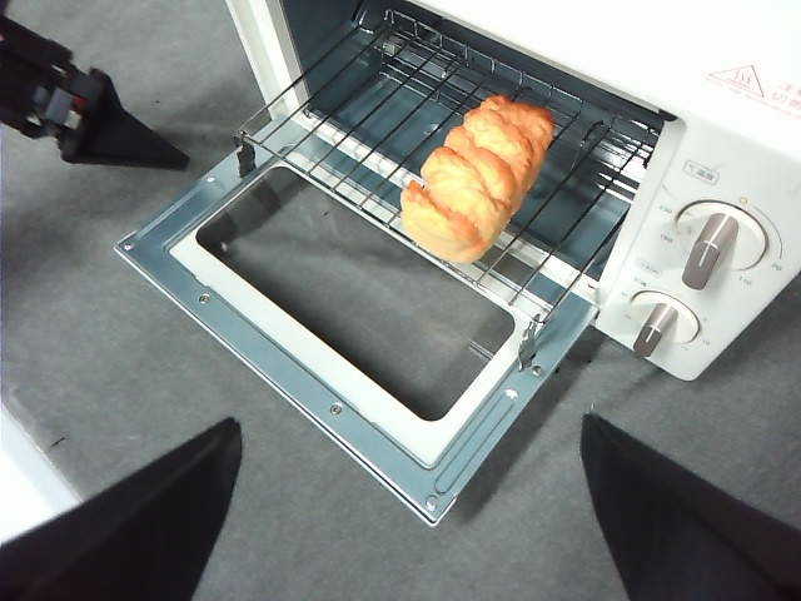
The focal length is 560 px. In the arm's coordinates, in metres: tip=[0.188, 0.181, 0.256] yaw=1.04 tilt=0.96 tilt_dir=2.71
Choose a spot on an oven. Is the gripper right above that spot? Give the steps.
Oven: at (648, 237)
Where the gripper would land: (459, 581)
Error right in the image ≈ 0.099 m
Error up in the image ≈ 0.129 m
Image right, in the arm's axes = (cos(yaw), sin(yaw)) = (cos(1.04), sin(1.04)) = (0.506, 0.862)
Image up, in the arm's axes = (-sin(yaw), cos(yaw)) = (-0.862, 0.506)
Move = error right × image right + error up × image up = 0.099 × (0.506, 0.862) + 0.129 × (-0.862, 0.506) = (-0.061, 0.151) m
New position = tip + move = (0.188, 0.181) + (-0.061, 0.151) = (0.127, 0.332) m
Length of the move = √((-0.061)² + 0.151²) = 0.163 m
Lined up (within 0.02 m)? 0.163 ≥ 0.02, so no
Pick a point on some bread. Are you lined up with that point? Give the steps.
Bread: at (479, 175)
Where the gripper would land: (459, 581)
Error right in the image ≈ 0.023 m
Error up in the image ≈ 0.186 m
Image right, in the arm's axes = (cos(yaw), sin(yaw)) = (cos(1.04), sin(1.04)) = (0.506, 0.862)
Image up, in the arm's axes = (-sin(yaw), cos(yaw)) = (-0.862, 0.506)
Move = error right × image right + error up × image up = 0.023 × (0.506, 0.862) + 0.186 × (-0.862, 0.506) = (-0.149, 0.114) m
New position = tip + move = (0.188, 0.181) + (-0.149, 0.114) = (0.039, 0.295) m
Length of the move = √((-0.149)² + 0.114²) = 0.188 m
Lined up (within 0.02 m)? 0.188 ≥ 0.02, so no
